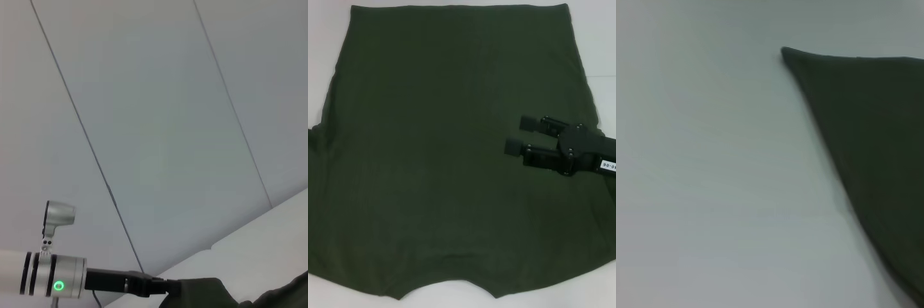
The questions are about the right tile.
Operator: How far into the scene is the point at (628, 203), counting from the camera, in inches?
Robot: Roughly 14.0 inches from the viewpoint.
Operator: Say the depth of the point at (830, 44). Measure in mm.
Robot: Approximately 656 millimeters.
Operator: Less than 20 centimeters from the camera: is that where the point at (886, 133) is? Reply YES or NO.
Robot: NO.
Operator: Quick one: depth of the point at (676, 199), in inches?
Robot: It's roughly 14.4 inches from the lens.
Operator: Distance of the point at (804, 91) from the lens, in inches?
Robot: Close to 21.0 inches.
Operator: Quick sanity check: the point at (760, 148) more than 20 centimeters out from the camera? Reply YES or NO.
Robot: YES.
